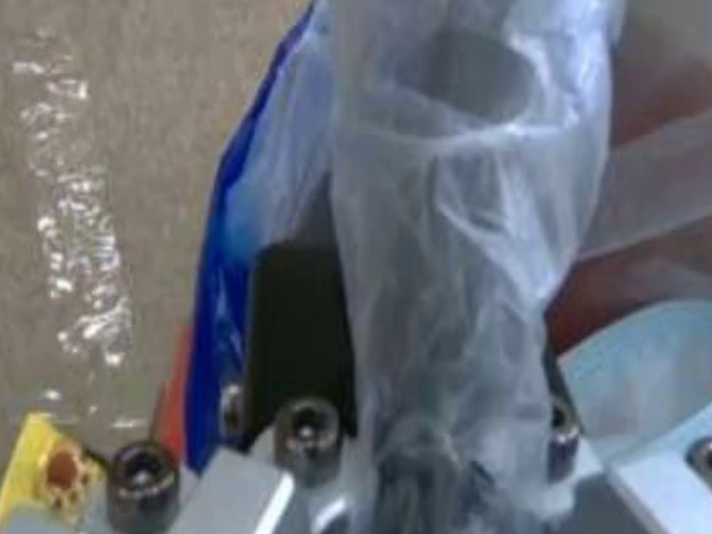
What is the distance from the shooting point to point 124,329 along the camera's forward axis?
1.533 ft

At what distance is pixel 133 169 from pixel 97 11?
8.9cm

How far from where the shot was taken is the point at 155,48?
535mm

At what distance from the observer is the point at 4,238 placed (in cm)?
45.3

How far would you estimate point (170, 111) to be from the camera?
524mm

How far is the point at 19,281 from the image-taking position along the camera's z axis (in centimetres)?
45.0

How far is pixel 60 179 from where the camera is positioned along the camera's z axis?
0.478 metres

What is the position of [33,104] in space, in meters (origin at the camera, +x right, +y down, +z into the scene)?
(-0.194, -0.073, 0.485)

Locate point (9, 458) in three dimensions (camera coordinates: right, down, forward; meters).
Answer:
(-0.179, 0.074, 0.419)

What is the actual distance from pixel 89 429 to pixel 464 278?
0.380 metres

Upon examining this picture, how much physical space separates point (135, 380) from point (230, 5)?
0.711 ft

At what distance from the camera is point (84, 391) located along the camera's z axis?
447mm

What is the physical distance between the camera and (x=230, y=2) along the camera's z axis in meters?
0.571

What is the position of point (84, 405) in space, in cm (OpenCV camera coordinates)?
(-14.8, 5.6, 44.5)

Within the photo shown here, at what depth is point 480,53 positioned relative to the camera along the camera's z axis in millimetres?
106
